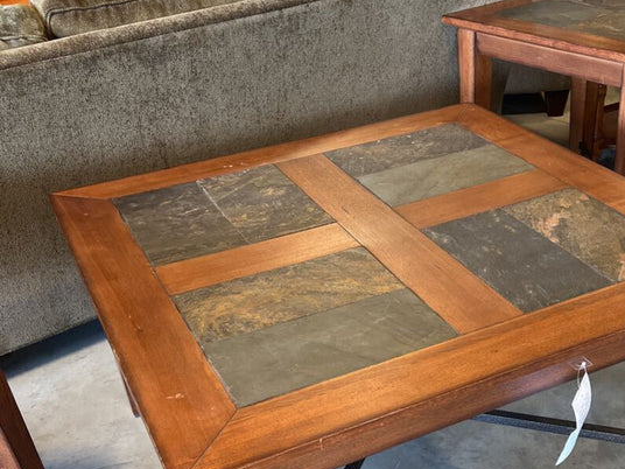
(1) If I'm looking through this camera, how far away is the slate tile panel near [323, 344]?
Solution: 1.74m or so.
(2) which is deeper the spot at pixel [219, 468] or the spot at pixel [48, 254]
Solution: Looks like the spot at pixel [48, 254].
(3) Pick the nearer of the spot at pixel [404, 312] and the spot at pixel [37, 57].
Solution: The closer one is the spot at pixel [404, 312].
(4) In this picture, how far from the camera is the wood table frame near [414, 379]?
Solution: Approximately 1.67m.
